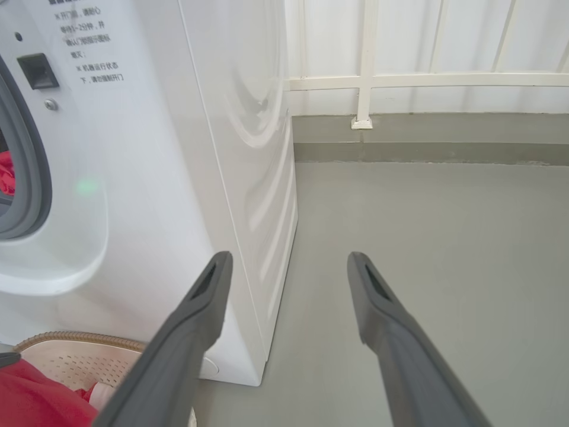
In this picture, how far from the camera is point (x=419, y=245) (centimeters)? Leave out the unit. 71.5
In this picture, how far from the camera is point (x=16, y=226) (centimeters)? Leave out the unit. 31.5
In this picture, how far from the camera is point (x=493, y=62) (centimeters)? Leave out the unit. 99.1
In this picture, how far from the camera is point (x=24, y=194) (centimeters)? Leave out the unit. 27.7
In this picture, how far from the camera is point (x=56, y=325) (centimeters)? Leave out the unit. 41.9
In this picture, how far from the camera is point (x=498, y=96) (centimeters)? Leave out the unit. 114.2
